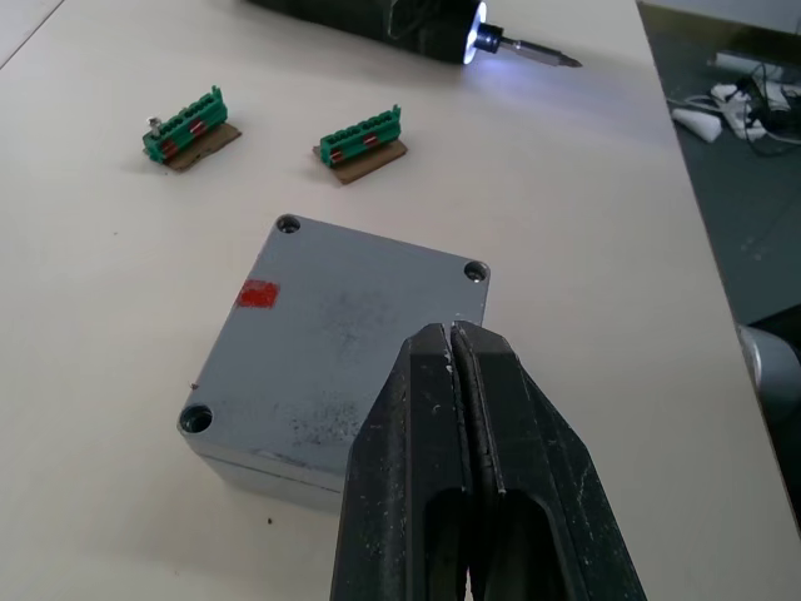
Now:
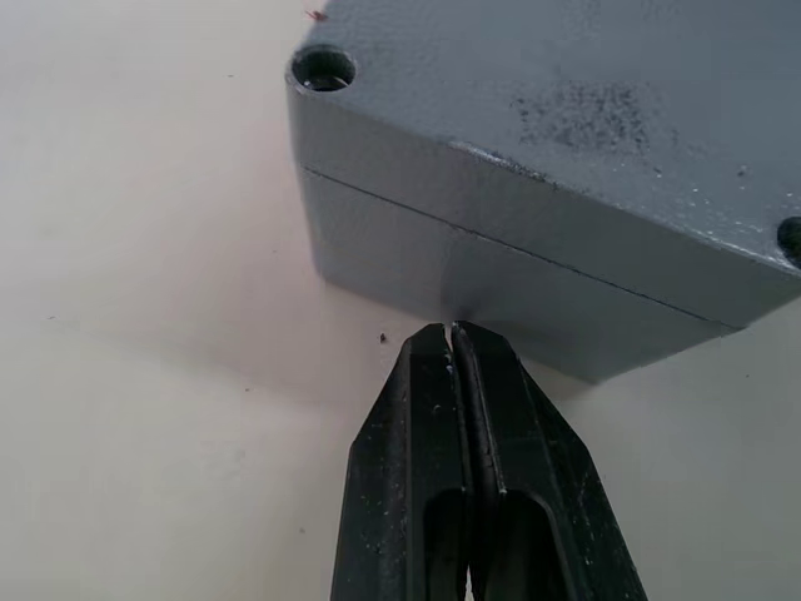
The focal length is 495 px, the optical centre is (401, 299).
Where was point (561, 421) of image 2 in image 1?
on the gripper
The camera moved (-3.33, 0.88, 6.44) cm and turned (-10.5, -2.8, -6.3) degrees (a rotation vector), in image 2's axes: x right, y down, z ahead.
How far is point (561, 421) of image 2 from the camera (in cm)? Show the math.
In image 1: it moves with the camera, so can't triangulate
Depth ≈ 6.6 cm
